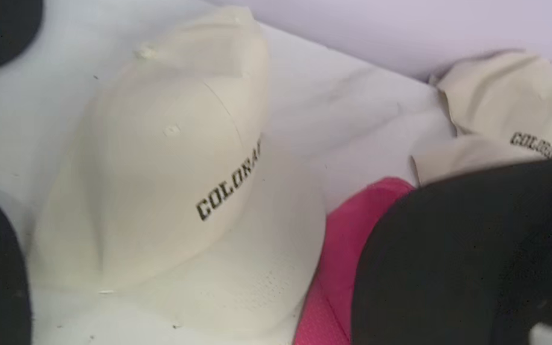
Operator: camera to the point at <296, 129> distance pls
Tell me briefly.
Robot: Estimated at 41.3 cm.
Operator: If you stretched a string from the point at <296, 129> straight to the point at <211, 197>, how long would it be? Answer in a sentence.
Robot: The distance is about 14.2 cm.
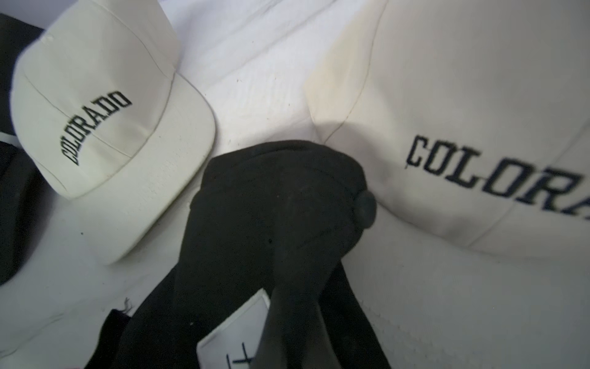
Operator: camera to the point at <212, 139> distance pls
Tell me briefly.
Robot: Estimated at 19.4 cm.
Operator: If you stretched a string from the point at <317, 21> straight to the point at <212, 139>, how long would it be? Answer in a sentence.
Robot: The distance is about 14.4 cm.
